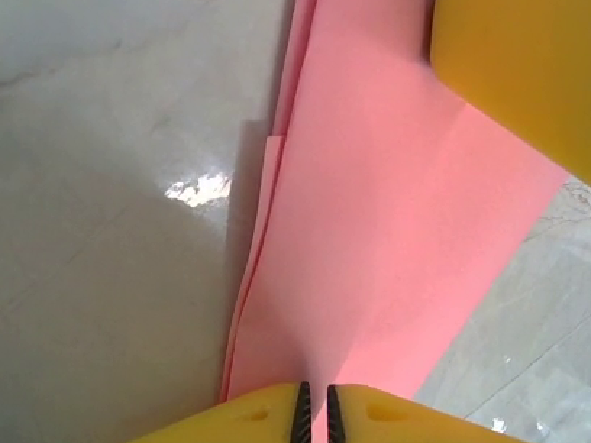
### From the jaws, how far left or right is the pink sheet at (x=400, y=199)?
I'd say 1.5 centimetres right.

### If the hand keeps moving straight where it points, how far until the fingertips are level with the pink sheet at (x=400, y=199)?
About 2.3 centimetres.

